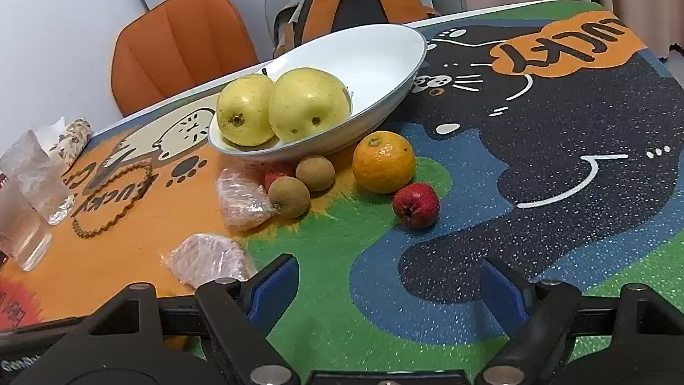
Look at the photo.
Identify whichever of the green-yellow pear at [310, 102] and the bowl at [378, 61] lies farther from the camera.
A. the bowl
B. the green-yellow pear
A.
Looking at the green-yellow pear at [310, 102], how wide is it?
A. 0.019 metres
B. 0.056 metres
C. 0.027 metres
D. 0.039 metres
B.
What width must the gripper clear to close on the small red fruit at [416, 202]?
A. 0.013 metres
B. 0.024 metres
B.
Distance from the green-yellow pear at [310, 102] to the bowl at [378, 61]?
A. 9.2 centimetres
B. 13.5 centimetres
B.
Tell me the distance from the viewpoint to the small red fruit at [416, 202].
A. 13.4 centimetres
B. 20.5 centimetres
B.
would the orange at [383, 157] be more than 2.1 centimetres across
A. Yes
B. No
A.
